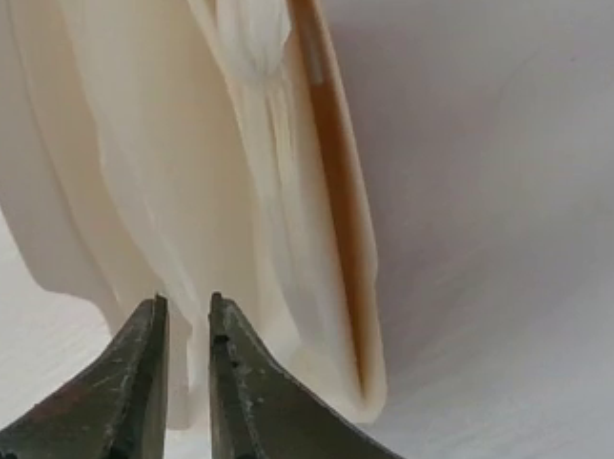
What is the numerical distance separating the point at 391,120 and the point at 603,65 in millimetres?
62

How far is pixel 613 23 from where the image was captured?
23.0 centimetres

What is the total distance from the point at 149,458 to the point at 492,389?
0.143m

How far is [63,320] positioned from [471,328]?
0.129m

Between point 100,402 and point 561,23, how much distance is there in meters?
0.192

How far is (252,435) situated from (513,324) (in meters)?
0.158

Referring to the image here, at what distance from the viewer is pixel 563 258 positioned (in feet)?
0.743

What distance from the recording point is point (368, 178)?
0.234 metres

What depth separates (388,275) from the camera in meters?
0.231

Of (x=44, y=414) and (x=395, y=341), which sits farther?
(x=395, y=341)

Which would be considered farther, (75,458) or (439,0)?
(439,0)

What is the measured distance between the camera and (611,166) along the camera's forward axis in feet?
0.745

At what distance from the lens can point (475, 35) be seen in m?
0.233

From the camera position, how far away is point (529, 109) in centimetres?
23.0

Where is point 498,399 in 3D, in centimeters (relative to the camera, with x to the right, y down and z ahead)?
(5.5, 4.9, 22.6)

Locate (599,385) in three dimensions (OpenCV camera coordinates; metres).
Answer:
(0.082, 0.044, 0.223)

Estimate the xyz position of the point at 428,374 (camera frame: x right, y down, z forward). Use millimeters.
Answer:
(35, 43, 228)

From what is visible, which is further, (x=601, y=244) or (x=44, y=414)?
(x=601, y=244)

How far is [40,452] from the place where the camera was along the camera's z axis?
7.3cm

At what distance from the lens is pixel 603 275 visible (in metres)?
0.225

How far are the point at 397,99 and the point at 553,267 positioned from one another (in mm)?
67
